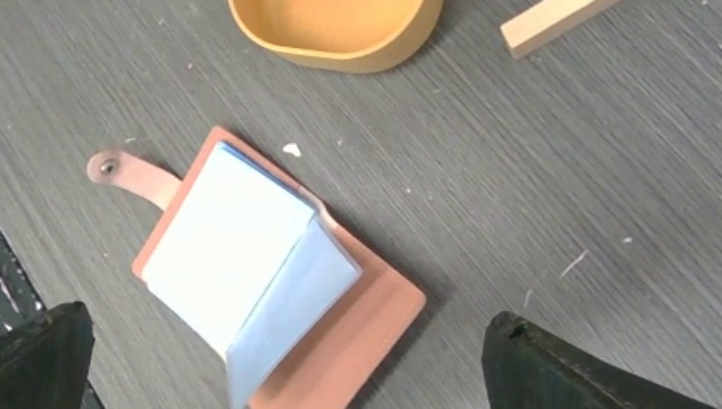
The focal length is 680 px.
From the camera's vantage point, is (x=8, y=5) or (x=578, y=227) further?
(x=8, y=5)

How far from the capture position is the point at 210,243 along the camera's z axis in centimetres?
36.5

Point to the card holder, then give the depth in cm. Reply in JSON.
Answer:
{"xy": [268, 280], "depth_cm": 35.4}

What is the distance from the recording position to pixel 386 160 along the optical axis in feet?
1.144

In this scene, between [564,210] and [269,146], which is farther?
[269,146]

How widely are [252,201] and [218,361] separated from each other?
0.094 m

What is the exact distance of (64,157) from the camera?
411 mm

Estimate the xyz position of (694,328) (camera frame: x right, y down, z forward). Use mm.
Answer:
(144, 54, 303)

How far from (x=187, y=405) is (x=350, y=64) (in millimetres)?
211

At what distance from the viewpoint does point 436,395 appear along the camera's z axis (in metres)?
0.334

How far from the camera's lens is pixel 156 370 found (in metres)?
0.382

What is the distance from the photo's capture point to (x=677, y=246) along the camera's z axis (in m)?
0.307

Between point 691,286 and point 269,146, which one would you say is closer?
point 691,286

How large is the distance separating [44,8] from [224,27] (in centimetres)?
13.6

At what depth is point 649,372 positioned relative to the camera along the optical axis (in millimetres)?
307

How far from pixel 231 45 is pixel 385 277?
160mm

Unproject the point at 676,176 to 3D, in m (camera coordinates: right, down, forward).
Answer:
(0.137, -0.012, 0.309)

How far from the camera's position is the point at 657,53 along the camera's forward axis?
315mm
